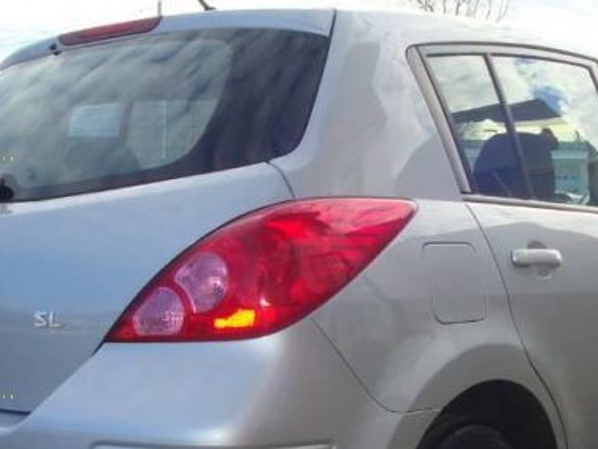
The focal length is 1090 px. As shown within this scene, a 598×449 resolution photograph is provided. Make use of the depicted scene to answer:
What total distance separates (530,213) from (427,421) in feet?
2.67

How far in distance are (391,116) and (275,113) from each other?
1.06 ft

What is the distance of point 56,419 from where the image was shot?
7.62ft

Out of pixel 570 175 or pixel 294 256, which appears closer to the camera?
pixel 294 256

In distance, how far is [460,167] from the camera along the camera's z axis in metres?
2.88

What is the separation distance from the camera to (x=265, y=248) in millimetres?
2335

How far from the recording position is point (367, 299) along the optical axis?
241 centimetres

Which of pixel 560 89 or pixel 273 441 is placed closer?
pixel 273 441

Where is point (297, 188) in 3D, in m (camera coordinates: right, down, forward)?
(0.00, -0.08, 2.44)

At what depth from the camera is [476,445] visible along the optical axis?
2.66 metres

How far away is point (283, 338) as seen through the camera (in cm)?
227

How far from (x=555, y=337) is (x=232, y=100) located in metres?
1.10

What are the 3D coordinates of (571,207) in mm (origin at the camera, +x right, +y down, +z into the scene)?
(819, -52, 3272)

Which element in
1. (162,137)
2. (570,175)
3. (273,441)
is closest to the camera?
(273,441)

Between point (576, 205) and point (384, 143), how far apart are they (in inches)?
36.0

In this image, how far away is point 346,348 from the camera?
2350 millimetres

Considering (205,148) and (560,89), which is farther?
(560,89)

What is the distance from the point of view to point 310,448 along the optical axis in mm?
2259

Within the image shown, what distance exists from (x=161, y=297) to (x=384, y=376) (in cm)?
53

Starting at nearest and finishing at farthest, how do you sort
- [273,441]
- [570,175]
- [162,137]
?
[273,441] < [162,137] < [570,175]

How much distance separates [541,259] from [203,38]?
1081 mm

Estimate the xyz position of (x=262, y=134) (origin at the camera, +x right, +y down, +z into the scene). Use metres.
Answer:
(-0.08, -0.21, 2.55)

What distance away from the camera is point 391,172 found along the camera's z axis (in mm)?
2664
